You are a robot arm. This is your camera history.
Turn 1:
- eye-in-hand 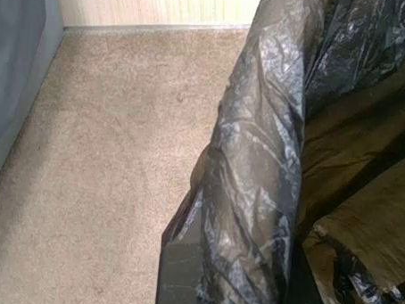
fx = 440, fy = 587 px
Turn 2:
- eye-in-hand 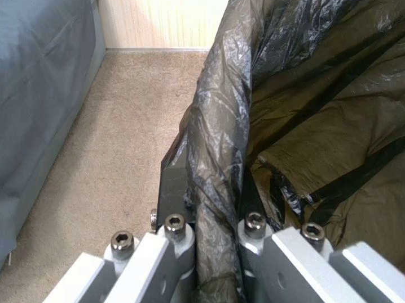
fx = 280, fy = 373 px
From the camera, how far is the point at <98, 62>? roughly 97.6 centimetres
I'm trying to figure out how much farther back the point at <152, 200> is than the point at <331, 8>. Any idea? roughly 50.7 centimetres
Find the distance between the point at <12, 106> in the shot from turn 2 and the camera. roughly 48.3 centimetres
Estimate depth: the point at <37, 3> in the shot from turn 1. roughly 82.5 centimetres
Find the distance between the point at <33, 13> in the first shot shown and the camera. roughly 80.2 centimetres
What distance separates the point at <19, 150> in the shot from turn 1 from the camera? roughly 82.5 centimetres
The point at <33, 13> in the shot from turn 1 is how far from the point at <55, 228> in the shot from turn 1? roughly 30.5 centimetres
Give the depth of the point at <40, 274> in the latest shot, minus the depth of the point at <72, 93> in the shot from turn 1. -36.5 centimetres
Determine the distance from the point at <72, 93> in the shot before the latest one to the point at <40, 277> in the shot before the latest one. roughly 36.5 centimetres
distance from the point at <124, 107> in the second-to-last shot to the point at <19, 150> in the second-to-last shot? roughly 21.2 centimetres
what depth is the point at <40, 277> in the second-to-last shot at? roughly 65.1 centimetres
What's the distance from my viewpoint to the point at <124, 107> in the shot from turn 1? roughly 89.2 centimetres
